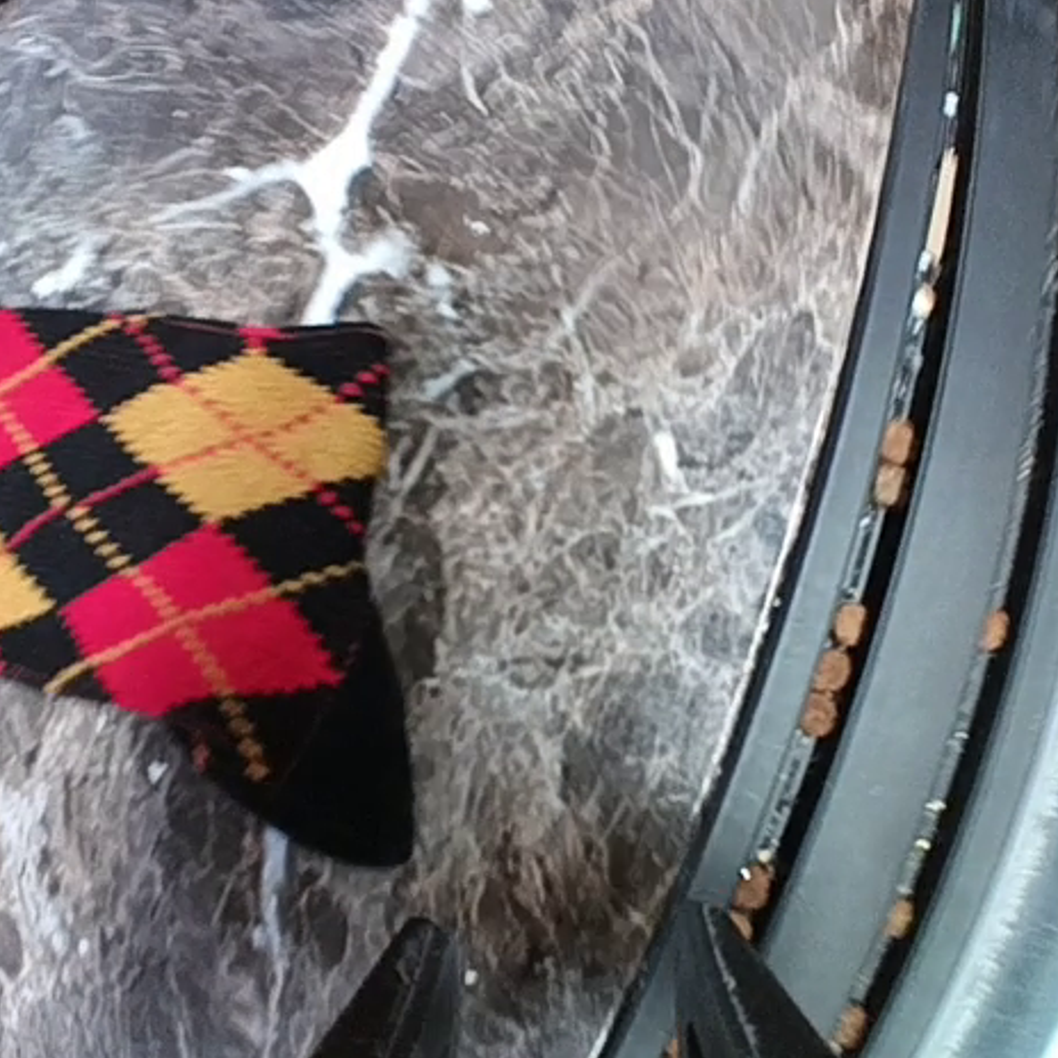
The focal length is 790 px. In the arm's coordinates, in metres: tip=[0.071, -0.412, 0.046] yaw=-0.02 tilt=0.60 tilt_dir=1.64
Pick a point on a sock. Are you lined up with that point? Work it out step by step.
Sock: pixel (108, 507)
Where the gripper would land, going straight down: (576, 869)
Gap right in the picture ≈ -0.084 m
Gap up in the picture ≈ 0.063 m
Picture right, in the arm's axes = (cos(yaw), sin(yaw)) = (cos(-0.02), sin(-0.02)) = (1.000, -0.020)
Picture up, in the arm's axes = (-sin(yaw), cos(yaw)) = (0.020, 1.000)
Move = gap right · picture right + gap up · picture up = -0.084 · (1.000, -0.020) + 0.063 · (0.020, 1.000) = (-0.083, 0.065) m
New position = tip + move = (0.071, -0.412) + (-0.083, 0.065) = (-0.012, -0.347) m
Length of the move = √((-0.083)² + 0.065²) = 0.105 m
Lined up (within 0.02 m)? 0.105 ≥ 0.02, so no
